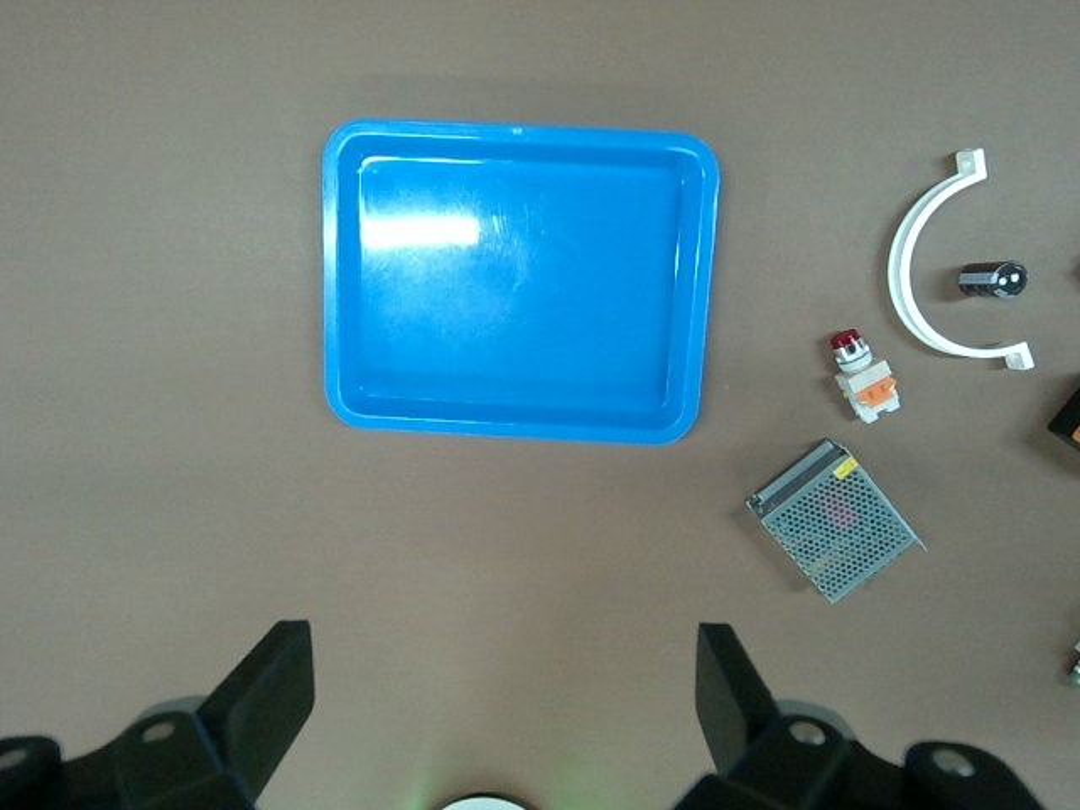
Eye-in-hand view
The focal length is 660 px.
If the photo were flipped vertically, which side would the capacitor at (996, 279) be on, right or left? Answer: right
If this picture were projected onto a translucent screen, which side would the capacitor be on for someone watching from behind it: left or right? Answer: left
